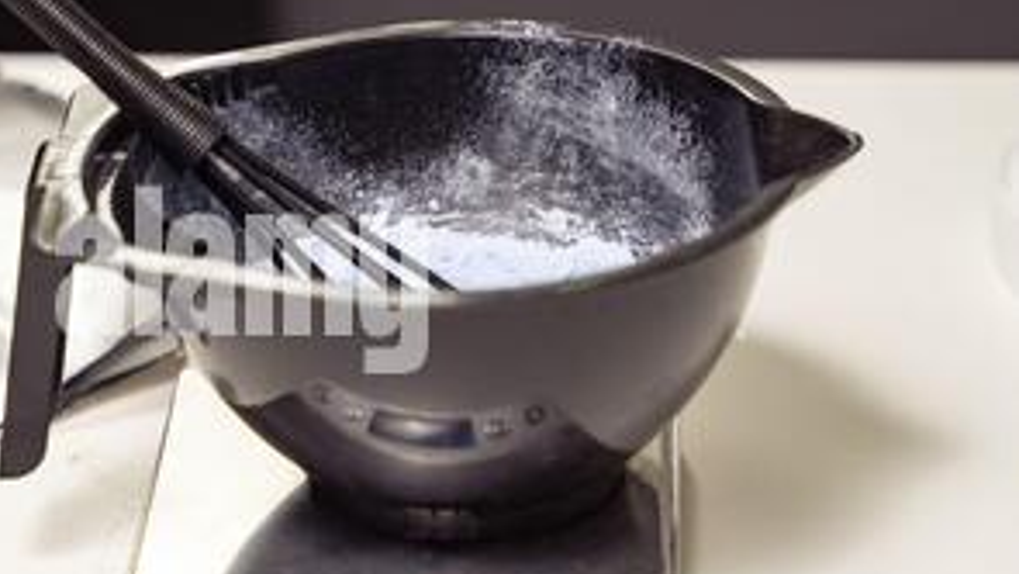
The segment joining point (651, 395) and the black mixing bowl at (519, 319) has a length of 4.2 cm.
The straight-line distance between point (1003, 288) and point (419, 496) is 18.4 cm.
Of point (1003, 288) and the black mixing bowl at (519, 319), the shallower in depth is the black mixing bowl at (519, 319).
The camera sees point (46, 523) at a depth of 74.5 cm.
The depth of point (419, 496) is 69.5 cm.
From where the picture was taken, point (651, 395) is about 68.3 cm away.
